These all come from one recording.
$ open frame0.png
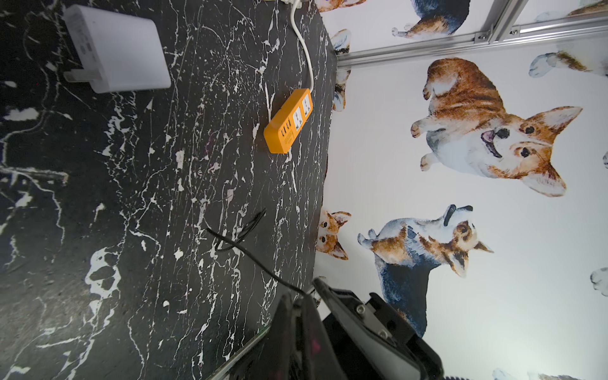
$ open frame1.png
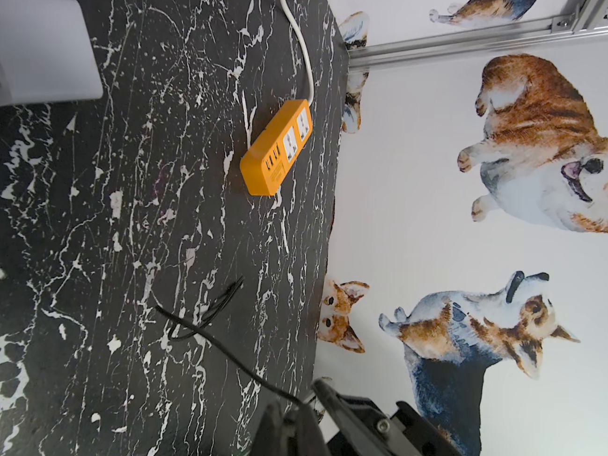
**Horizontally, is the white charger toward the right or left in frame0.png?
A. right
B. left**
B

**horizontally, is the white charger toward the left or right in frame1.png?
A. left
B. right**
A

